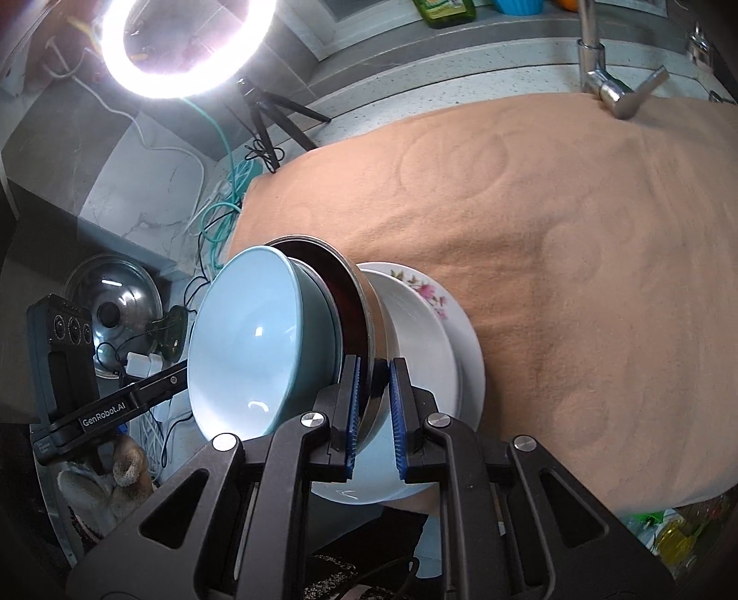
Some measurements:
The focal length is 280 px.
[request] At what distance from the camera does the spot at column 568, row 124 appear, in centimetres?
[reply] 20.7 cm.
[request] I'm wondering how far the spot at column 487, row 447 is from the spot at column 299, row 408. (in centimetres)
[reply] 6.9 cm.
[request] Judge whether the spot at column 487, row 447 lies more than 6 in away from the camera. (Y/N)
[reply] N.
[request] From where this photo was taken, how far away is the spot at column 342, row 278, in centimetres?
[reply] 13.6 cm.
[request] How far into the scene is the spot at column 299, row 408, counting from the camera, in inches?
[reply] 4.0 in.
